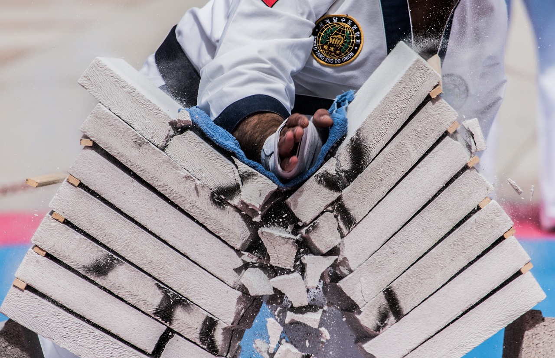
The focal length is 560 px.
**Question:** Length of the wooden spacer block seen at <45, 180>? Measure in mm. Digits only.
**Answer:** 64

**Question:** Work out how far the wooden spacer block seen at <45, 180> is from the concrete fragment seen at <150, 252>. Measure in mm. Digits only.
**Answer:** 226

**Question:** Can you estimate how far the broken concrete block seen at <134, 285> is from the circular emblem patch seen at <337, 40>? Measure in mm. Digits only.
**Answer:** 480

**Question:** I'd like the distance from the camera to the broken concrete block seen at <134, 285>. Measure in mm. Digits only.
**Answer:** 796

**Question:** For my lab report, what is the width of the circular emblem patch seen at <337, 40>? Measure in mm. Digits only.
**Answer:** 85

**Question:** Could you tell me how long the concrete fragment seen at <150, 252> is in the real world? Measure in mm. Digits only.
**Answer:** 311

